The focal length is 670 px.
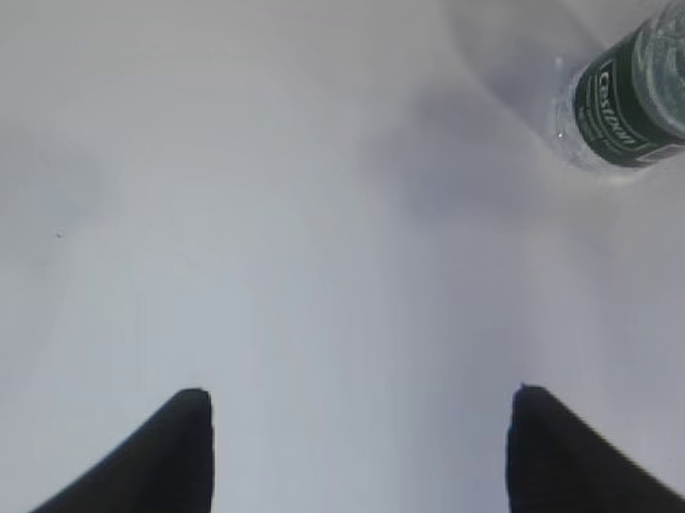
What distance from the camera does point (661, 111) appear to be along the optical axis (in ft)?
0.880

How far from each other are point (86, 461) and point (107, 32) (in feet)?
0.677

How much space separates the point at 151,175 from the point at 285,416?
0.135 meters

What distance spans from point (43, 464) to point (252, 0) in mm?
246

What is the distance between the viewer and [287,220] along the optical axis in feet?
1.103

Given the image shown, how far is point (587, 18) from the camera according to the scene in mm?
361

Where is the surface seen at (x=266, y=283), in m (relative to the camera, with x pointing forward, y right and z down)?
(0.333, -0.038, 0.014)

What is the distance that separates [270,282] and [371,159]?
0.081m

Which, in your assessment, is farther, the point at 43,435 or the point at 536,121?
the point at 536,121

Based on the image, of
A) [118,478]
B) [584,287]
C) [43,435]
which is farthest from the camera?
[584,287]

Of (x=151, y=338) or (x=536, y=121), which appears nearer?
(x=151, y=338)

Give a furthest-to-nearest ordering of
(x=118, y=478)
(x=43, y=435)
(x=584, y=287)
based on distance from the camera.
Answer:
(x=584, y=287) → (x=43, y=435) → (x=118, y=478)

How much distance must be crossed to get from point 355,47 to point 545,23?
0.103 m

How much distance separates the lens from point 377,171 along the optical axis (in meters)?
0.343

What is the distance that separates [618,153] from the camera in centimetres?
31.6

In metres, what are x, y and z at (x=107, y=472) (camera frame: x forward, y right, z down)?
(0.089, -0.031, 0.028)

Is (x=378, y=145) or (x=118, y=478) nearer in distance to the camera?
(x=118, y=478)

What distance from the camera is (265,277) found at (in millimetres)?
333

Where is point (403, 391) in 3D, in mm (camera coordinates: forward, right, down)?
(336, 30, 68)

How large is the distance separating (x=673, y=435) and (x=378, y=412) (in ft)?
0.508

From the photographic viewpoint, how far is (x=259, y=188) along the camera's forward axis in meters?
0.336

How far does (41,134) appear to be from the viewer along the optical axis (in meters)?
0.327

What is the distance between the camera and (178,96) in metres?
0.335
